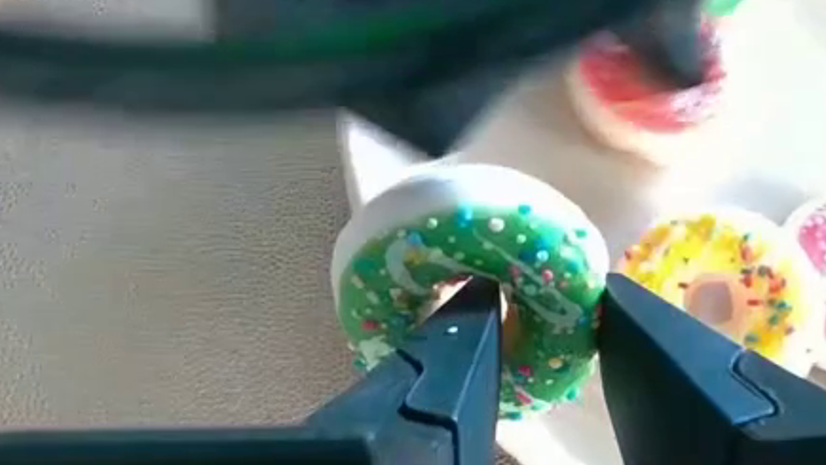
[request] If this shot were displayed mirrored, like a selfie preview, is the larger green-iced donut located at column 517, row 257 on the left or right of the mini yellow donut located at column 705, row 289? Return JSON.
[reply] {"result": "right"}
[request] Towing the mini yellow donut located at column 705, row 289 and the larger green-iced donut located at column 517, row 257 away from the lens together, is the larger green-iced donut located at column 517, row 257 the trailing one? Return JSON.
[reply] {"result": "yes"}
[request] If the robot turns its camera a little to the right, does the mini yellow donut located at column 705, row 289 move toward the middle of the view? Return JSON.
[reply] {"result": "yes"}
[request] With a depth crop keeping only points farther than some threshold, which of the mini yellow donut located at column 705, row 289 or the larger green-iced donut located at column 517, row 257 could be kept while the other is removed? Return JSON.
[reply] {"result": "the mini yellow donut"}
